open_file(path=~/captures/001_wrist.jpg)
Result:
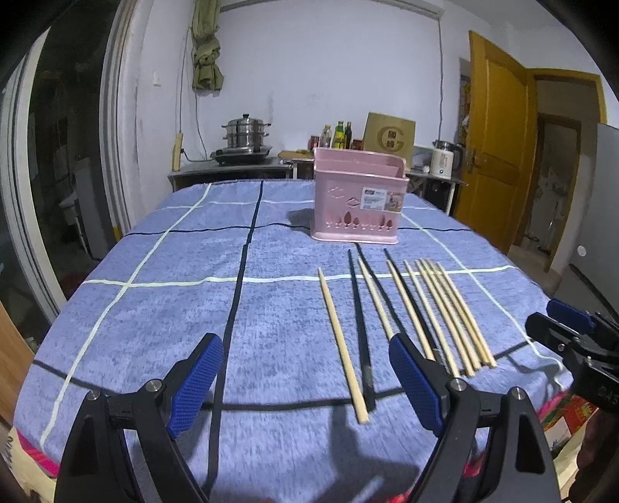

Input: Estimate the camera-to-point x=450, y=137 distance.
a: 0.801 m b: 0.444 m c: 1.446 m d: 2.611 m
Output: c
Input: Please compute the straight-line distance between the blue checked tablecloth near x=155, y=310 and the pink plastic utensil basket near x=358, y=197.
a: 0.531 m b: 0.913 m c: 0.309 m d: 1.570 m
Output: c
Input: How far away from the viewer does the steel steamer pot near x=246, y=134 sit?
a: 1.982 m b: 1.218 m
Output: b
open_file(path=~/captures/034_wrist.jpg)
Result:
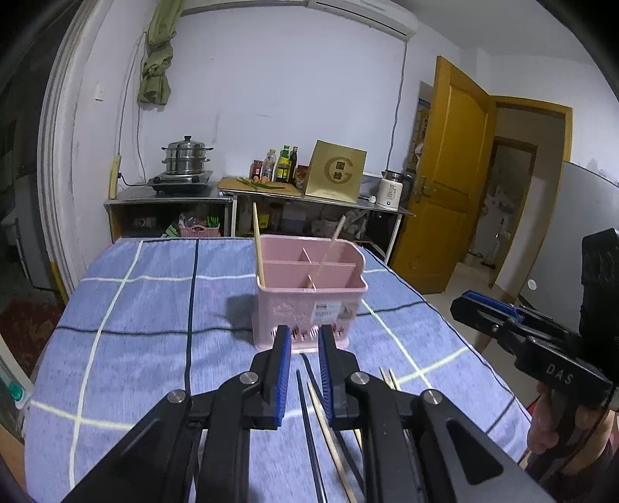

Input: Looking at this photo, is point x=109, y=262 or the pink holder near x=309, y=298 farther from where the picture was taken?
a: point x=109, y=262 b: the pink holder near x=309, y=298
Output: a
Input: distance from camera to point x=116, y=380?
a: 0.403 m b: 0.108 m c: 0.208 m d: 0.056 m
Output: c
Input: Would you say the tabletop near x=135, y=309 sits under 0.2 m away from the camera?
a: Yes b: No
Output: b
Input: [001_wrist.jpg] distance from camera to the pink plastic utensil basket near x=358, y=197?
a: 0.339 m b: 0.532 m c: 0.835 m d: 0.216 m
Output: a
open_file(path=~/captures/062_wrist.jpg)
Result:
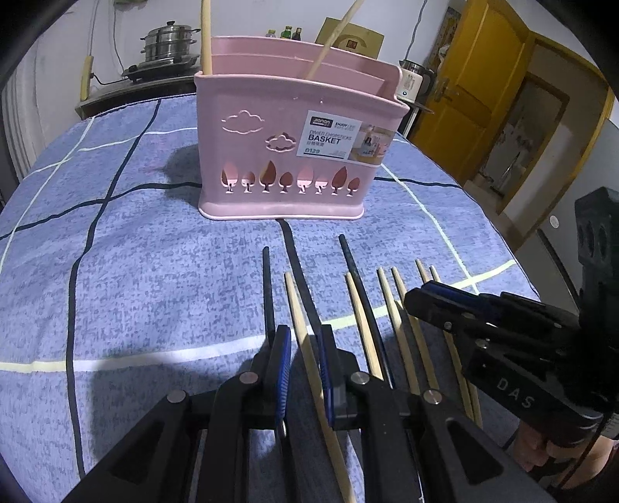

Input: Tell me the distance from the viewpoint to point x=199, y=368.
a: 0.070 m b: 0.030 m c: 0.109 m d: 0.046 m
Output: c
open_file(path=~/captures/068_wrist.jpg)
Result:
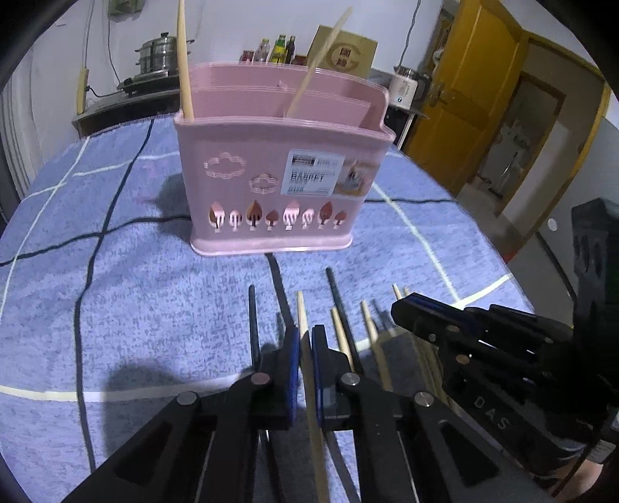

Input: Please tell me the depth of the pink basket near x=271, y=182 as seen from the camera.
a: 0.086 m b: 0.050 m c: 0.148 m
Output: c
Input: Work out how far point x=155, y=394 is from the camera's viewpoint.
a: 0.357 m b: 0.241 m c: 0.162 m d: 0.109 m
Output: d
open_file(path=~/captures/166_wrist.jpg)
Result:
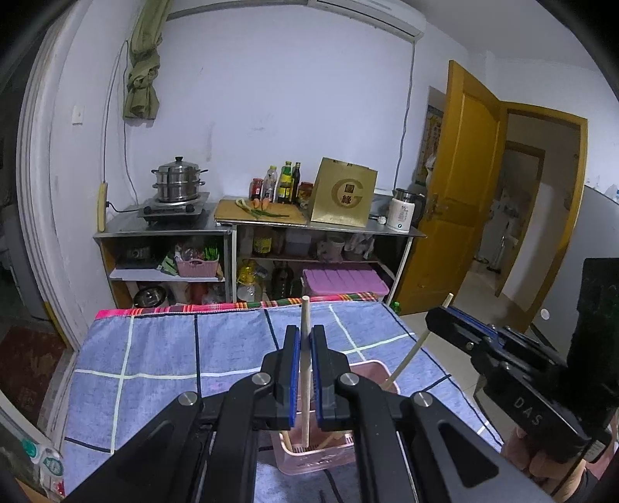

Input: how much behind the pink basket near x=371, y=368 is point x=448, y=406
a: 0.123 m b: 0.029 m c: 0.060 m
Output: c
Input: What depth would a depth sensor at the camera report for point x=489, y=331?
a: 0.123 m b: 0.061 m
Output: a
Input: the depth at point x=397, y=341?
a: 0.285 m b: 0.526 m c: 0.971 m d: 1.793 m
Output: b
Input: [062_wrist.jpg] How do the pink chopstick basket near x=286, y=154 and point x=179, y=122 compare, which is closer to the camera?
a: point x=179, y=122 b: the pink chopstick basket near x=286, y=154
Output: b
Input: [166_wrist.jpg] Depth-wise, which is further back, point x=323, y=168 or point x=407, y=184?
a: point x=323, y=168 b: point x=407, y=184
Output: b
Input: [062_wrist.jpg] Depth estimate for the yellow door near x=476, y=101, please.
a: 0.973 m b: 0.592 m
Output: a
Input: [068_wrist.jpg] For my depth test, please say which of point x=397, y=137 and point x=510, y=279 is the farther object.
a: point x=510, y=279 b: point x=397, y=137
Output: b
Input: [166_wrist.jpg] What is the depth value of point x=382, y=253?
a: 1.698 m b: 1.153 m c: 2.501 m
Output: a
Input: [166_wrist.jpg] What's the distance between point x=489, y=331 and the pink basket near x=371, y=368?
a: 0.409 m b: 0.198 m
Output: b
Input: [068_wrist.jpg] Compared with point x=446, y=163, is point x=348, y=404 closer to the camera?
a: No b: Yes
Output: b
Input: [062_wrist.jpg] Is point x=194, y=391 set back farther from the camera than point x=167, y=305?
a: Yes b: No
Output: b
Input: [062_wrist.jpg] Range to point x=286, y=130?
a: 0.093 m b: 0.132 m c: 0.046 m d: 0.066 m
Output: b
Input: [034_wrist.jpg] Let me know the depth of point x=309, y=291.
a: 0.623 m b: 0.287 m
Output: b
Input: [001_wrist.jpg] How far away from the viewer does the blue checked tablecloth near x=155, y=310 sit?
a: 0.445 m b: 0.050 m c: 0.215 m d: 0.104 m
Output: c
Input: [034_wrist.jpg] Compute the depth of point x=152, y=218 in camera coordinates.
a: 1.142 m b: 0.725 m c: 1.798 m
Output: a
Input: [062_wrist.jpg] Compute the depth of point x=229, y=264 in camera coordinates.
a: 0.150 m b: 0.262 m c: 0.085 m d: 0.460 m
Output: a
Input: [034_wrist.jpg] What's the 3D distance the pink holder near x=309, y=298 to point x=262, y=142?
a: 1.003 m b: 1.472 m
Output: b
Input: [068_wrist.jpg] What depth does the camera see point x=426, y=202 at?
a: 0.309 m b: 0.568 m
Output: a
